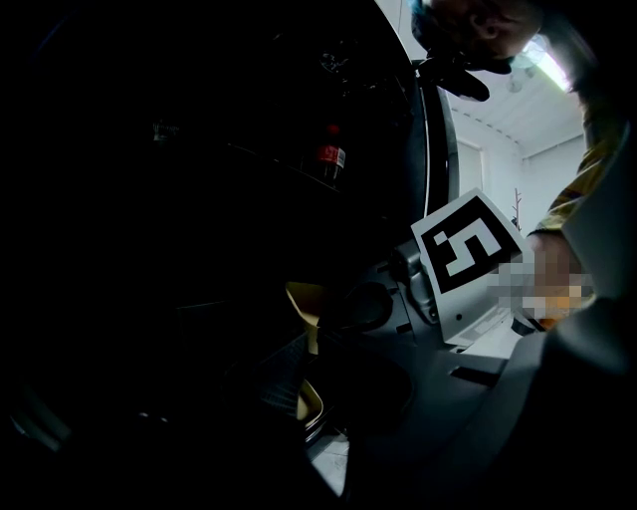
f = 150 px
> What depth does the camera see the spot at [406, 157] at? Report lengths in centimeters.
19.0
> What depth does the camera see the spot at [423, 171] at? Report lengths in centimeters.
17.6
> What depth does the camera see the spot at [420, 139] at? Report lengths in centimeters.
17.0
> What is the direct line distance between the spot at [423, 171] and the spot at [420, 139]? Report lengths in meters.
0.056
